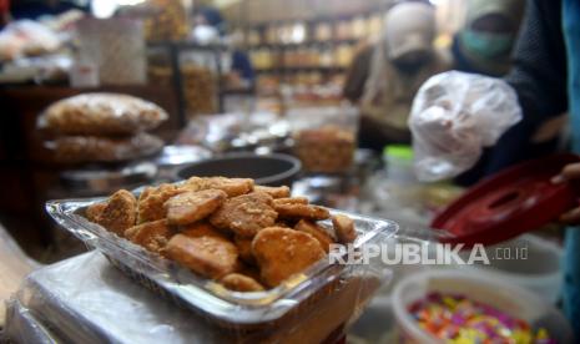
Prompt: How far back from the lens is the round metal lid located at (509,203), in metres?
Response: Around 0.554 m.

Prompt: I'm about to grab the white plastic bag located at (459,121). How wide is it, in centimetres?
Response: Around 17.0 cm.

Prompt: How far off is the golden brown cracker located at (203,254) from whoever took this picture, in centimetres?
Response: Around 30.8 cm.

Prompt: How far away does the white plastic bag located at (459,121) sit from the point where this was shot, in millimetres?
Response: Around 571 mm.

